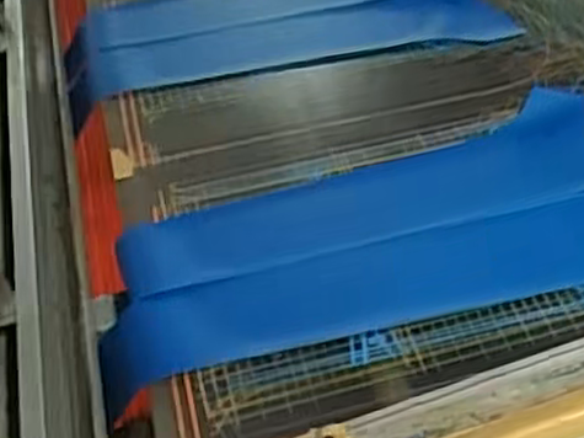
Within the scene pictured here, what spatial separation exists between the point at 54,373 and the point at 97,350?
4.0 centimetres

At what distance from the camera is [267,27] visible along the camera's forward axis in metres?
0.970

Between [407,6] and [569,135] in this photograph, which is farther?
[407,6]

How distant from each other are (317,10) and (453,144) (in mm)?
248

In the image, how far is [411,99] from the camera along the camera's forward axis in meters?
0.856

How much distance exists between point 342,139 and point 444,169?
106 millimetres

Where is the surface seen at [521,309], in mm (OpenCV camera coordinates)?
(178, 70, 678)

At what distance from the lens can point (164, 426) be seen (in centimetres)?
68.0

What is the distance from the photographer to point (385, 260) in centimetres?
72.8

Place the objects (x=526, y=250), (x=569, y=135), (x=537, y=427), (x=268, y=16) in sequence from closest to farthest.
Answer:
(x=537, y=427), (x=526, y=250), (x=569, y=135), (x=268, y=16)

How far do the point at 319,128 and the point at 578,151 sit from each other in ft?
0.788

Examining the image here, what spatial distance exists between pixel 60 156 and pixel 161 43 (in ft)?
0.529

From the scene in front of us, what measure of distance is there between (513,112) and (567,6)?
0.581 ft

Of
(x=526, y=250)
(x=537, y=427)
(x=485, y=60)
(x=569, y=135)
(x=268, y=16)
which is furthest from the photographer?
(x=268, y=16)

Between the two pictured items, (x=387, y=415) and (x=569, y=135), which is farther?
(x=569, y=135)

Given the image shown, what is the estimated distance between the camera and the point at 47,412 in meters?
0.727

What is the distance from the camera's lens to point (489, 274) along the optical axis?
0.696 meters

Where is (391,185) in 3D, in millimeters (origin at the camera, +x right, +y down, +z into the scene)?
(87, -30, 781)

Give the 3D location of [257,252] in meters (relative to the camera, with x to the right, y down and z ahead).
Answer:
(-0.028, 0.028, 0.750)

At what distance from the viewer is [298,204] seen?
78.9cm

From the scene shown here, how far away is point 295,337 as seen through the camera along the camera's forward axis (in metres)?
0.690

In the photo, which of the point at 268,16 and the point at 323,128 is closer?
the point at 323,128

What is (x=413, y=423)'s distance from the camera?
563 millimetres
